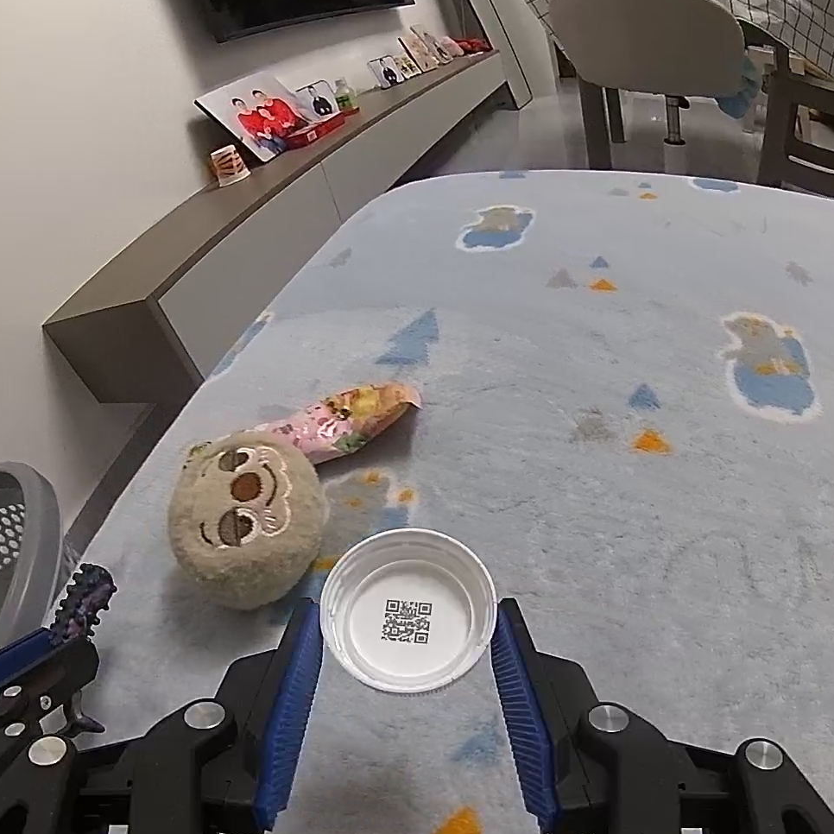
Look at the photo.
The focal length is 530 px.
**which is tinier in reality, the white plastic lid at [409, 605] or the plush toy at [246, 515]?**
white plastic lid

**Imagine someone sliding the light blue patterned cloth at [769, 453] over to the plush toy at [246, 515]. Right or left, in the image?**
left

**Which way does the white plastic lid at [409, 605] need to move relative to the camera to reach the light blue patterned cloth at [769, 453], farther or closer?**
farther

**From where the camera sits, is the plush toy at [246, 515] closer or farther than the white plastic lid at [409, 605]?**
farther

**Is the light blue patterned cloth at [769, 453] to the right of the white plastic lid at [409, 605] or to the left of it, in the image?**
right

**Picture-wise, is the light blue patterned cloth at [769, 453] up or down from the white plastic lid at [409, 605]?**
up

